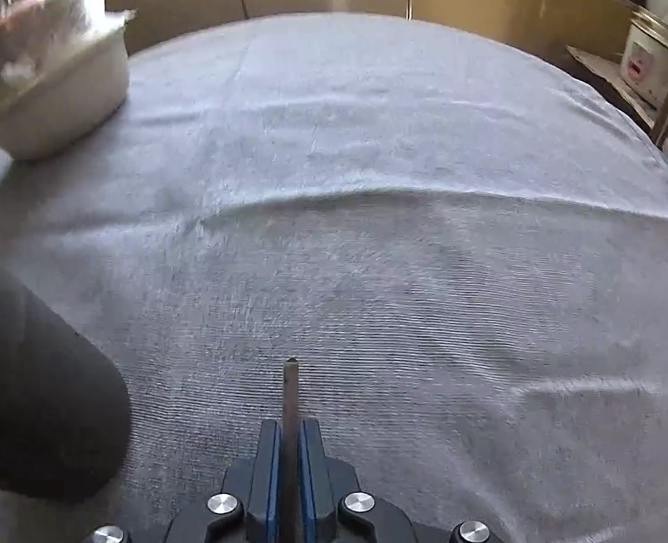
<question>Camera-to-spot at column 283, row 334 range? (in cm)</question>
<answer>15.1 cm</answer>
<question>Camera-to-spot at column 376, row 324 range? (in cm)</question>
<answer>15.3 cm</answer>
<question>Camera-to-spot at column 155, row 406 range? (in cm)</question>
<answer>13.3 cm</answer>
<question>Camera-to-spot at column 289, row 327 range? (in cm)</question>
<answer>15.3 cm</answer>
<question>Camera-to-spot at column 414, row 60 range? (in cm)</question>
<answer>31.1 cm</answer>
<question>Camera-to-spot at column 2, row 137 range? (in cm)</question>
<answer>21.5 cm</answer>
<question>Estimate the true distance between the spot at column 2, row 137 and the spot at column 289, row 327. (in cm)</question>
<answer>31.5 cm</answer>
